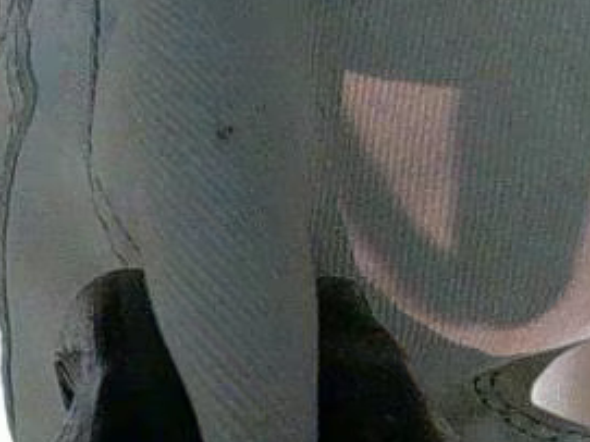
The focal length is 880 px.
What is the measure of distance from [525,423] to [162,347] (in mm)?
78

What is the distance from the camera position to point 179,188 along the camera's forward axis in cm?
7.2

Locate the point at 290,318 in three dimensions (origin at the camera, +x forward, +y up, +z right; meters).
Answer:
(0.069, -0.008, 0.000)

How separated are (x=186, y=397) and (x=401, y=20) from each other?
0.06 meters

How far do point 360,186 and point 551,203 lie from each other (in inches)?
1.00

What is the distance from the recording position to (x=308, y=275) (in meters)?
0.07

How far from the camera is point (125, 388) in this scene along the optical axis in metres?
0.06

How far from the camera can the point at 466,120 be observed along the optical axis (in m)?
0.11

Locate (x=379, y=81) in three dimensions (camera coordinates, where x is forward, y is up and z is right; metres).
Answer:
(0.108, 0.016, 0.010)

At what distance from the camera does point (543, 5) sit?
11.3 centimetres

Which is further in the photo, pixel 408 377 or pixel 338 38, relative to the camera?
pixel 338 38

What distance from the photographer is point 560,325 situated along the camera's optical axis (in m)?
0.12

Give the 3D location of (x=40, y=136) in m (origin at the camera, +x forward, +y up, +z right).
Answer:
(0.144, 0.014, -0.043)

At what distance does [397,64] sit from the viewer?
0.11 m

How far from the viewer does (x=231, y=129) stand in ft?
0.24

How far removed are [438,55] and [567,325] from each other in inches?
1.56

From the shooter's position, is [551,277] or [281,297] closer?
[281,297]

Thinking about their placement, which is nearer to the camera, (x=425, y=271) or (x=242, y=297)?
(x=242, y=297)

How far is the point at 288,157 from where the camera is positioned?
77mm

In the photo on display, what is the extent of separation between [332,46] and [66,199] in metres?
0.05
